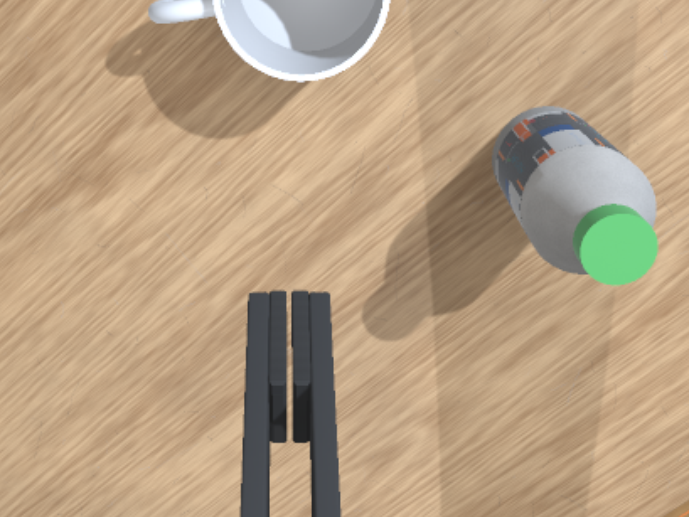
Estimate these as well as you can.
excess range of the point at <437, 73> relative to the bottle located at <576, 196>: 10.5 cm.
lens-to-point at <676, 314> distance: 55.1 cm.
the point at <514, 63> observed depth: 50.2 cm.
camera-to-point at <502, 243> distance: 53.6 cm.
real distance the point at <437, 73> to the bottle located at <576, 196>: 13.6 cm.
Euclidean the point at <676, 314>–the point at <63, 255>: 35.4 cm.
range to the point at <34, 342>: 55.9 cm.
